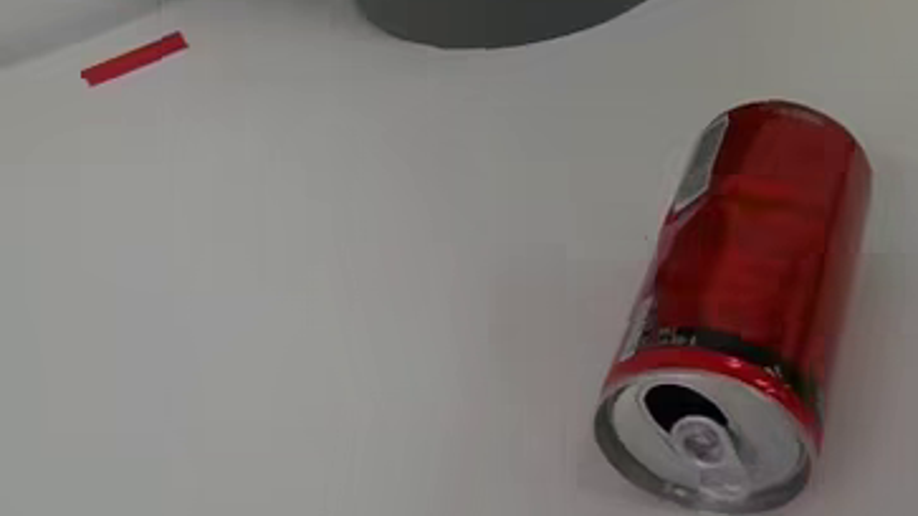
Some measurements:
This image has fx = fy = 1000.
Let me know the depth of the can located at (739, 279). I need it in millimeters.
228 millimeters

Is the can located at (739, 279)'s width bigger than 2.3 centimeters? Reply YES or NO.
YES

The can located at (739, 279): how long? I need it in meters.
0.111 meters

